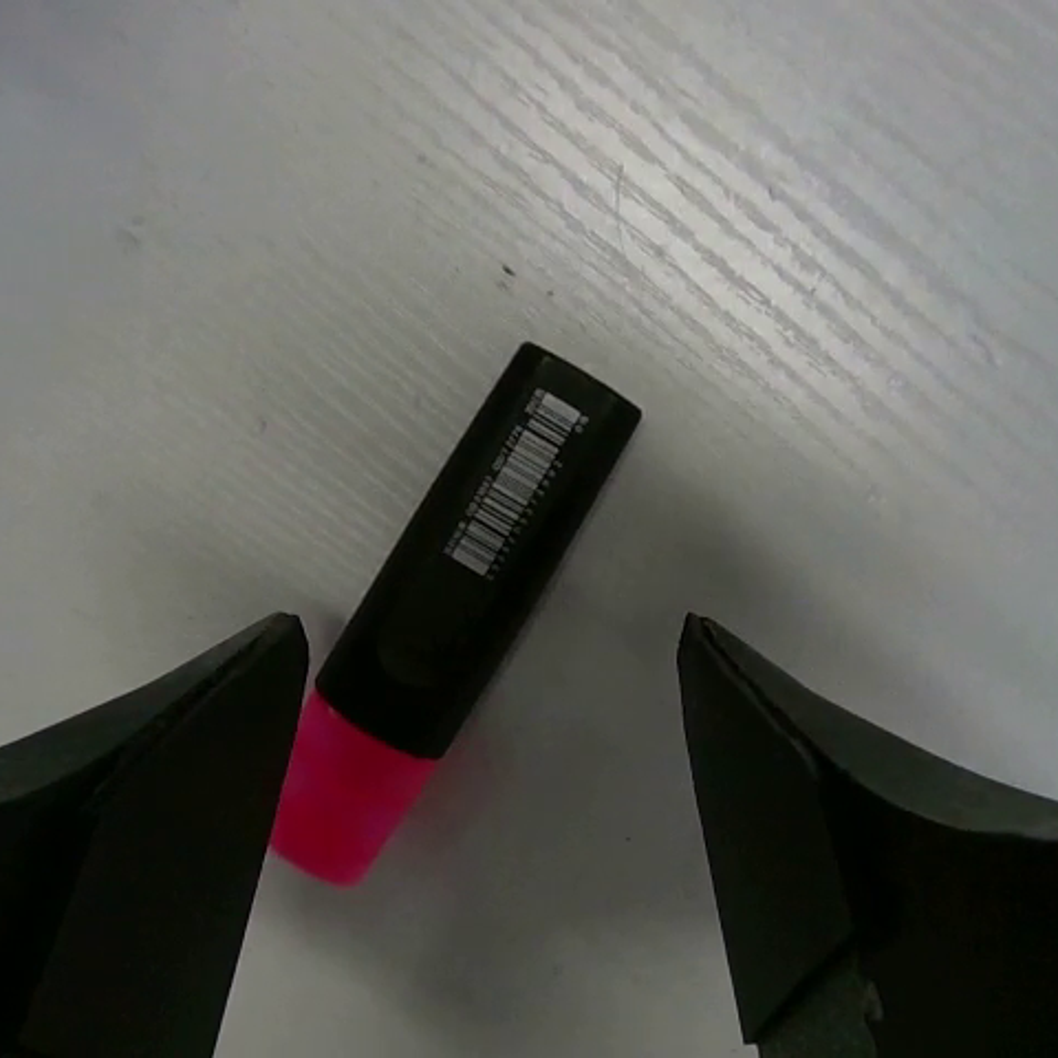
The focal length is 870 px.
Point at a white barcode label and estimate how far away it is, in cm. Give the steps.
Position in the image: (523, 463)
Opposite edges: (466, 567), (560, 400)
Size in the image = sqrt((560 - 466)^2 + (567 - 400)^2) = 192 px
Physical size ≈ 3.2 cm
Distance = focal length * physical size / size in the image = 870 * 3.2 / 192 = 14.5 cm
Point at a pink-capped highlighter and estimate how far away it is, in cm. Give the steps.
Position in the image: (422, 649)
Opposite edges: (294, 860), (585, 375)
Size in the image = sqrt((585 - 294)^2 + (860 - 375)^2) = 566 px
Physical size ≈ 10.3 cm
Distance = focal length * physical size / size in the image = 870 * 10.3 / 566 = 15.8 cm
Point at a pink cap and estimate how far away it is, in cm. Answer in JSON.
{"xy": [347, 792], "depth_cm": 15.5}
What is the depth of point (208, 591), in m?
0.167
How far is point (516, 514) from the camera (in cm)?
14.4
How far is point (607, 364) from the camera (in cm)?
15.0
